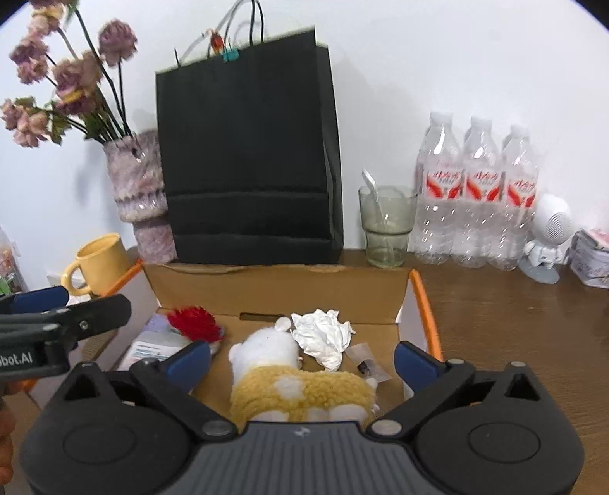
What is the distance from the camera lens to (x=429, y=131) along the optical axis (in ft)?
1.189

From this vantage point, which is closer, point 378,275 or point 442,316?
point 378,275

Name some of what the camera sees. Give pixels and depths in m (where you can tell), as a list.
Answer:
- glass (386, 224)
- crumpled white tissue (322, 337): 0.230 m
- box (279, 282): 0.303 m
- plush toy (295, 379): 0.180 m
- rose (194, 323): 0.253 m

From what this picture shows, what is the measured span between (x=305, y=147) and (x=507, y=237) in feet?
1.093

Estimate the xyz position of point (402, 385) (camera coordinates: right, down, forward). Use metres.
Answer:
(0.088, 0.121, 0.225)

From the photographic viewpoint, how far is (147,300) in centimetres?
33.6

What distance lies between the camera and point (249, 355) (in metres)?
0.210

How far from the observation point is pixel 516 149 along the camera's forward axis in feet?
1.045

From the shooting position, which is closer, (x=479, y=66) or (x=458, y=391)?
(x=458, y=391)

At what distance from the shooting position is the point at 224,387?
239mm

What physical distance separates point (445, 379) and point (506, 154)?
1.325 ft

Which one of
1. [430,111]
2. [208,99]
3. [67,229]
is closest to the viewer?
[208,99]

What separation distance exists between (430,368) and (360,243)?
39.4cm

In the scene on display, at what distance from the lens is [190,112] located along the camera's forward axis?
0.349 m

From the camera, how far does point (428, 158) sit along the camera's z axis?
357 millimetres

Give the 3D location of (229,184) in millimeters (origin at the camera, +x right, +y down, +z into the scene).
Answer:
(-101, -86, 377)

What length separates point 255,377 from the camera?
0.597ft
